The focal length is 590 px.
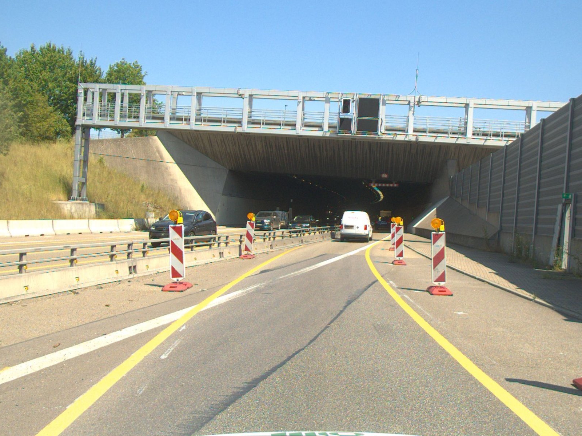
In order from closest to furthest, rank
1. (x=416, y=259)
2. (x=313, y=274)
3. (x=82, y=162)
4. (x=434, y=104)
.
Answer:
(x=313, y=274) → (x=416, y=259) → (x=434, y=104) → (x=82, y=162)

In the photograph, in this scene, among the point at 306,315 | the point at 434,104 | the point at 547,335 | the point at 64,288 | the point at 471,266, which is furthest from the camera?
the point at 434,104

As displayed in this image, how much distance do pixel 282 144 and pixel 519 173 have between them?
34.0 m

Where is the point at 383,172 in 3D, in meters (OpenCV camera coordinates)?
(9.41, -4.40, 60.01)

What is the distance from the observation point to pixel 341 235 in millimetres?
35158

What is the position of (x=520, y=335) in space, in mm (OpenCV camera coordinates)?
(3074, 1505, 7892)

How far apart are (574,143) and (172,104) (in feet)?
93.5

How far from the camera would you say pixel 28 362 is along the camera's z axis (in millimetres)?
5918

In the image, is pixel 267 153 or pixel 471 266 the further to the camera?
pixel 267 153

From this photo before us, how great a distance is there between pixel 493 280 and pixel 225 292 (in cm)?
695

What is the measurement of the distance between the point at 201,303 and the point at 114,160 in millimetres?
47365

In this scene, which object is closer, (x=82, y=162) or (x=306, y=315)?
(x=306, y=315)

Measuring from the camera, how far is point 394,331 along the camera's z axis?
8.06 meters

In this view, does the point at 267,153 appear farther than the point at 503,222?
Yes

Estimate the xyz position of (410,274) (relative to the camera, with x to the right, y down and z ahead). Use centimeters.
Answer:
(324, 146, 1597)

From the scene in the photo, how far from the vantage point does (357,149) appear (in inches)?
2269

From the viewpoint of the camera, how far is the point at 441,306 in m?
10.4

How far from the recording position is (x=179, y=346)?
6811 millimetres

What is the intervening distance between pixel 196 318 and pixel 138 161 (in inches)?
1958

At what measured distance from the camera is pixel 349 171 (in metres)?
60.4

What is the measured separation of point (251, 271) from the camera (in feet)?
50.9

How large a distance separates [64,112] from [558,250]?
158 feet

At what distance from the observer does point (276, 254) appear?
22.5m
